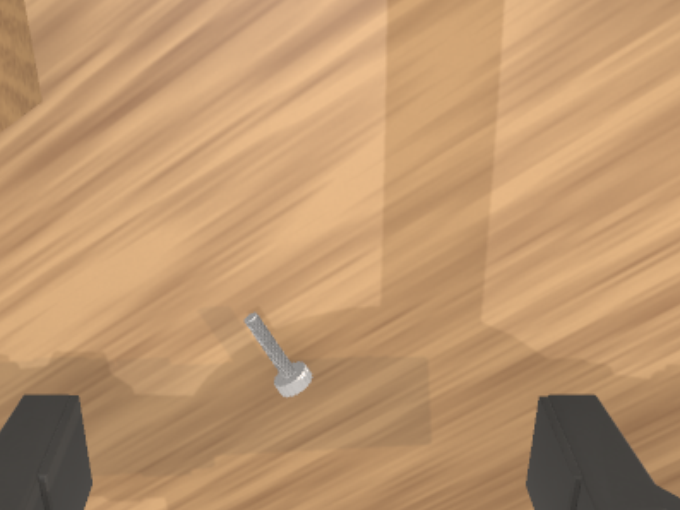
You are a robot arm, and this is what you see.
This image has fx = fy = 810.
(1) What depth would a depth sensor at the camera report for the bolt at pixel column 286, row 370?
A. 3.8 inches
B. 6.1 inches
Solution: B. 6.1 inches
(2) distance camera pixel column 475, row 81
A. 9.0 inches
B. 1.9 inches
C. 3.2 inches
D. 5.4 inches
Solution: D. 5.4 inches
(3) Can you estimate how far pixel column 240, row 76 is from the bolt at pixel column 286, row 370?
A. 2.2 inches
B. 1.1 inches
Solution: A. 2.2 inches
